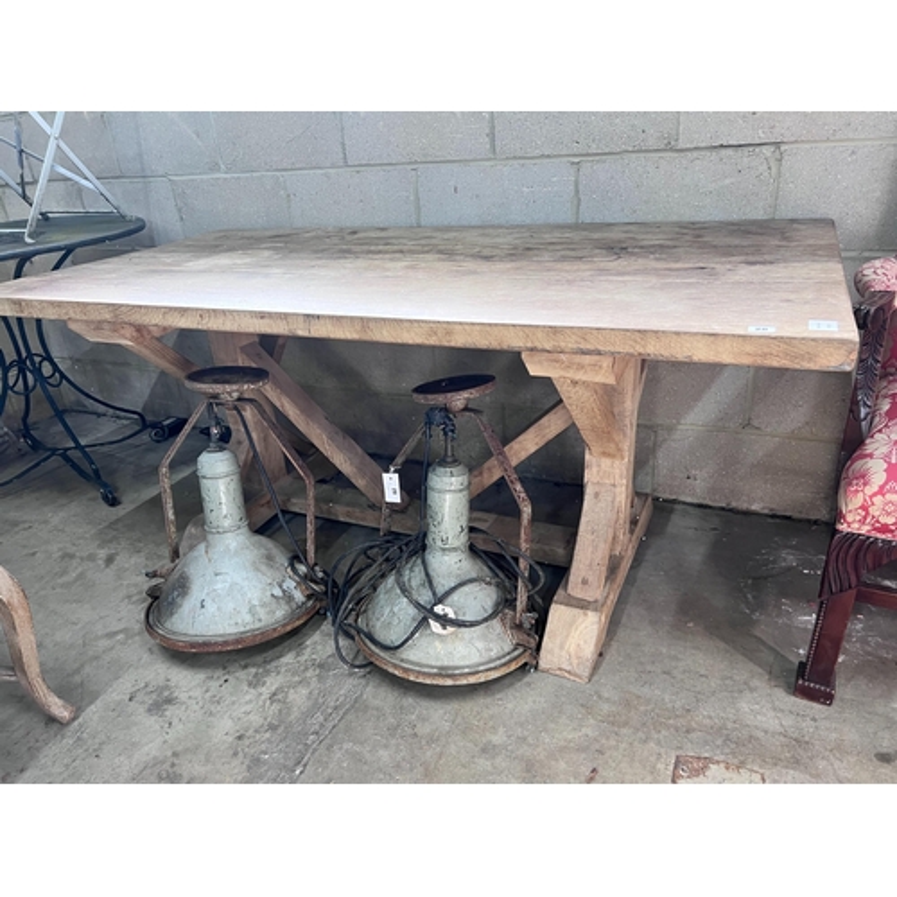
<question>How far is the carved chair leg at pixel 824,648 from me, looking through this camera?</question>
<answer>2.16 metres, roughly.</answer>
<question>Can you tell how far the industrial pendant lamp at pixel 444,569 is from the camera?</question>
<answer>The industrial pendant lamp at pixel 444,569 sits about 2.33 metres away.</answer>
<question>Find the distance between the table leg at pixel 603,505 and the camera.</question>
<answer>2.33 metres from the camera.</answer>
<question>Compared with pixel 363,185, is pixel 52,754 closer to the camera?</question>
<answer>Yes.</answer>
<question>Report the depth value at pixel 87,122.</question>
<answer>That's 3.39 metres.</answer>
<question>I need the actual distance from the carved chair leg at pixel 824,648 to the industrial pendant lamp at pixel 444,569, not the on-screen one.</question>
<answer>0.80 metres</answer>
